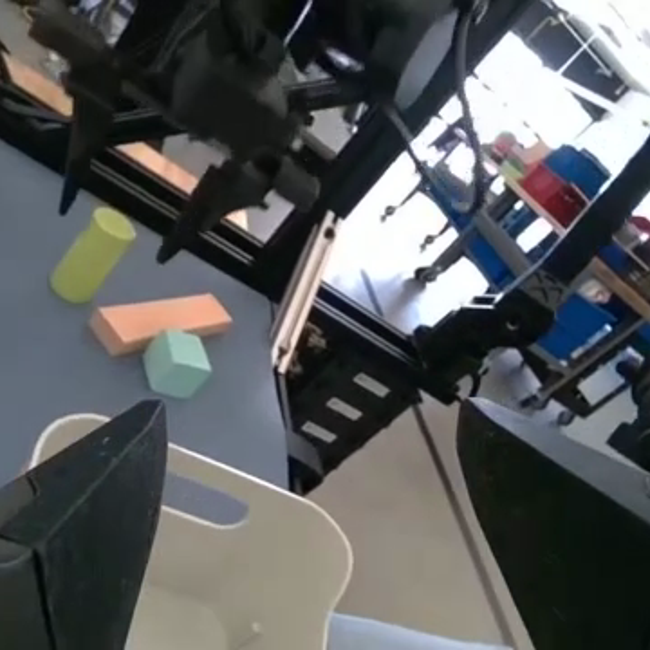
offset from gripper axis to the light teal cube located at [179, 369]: 5.7 centimeters left, then 8.9 centimeters down.
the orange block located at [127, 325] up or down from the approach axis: Down.
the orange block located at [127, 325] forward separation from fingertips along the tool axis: 25.4 centimeters.
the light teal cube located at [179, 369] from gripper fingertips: 25.6 centimeters.
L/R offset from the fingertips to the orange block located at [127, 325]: 9.2 centimeters left.
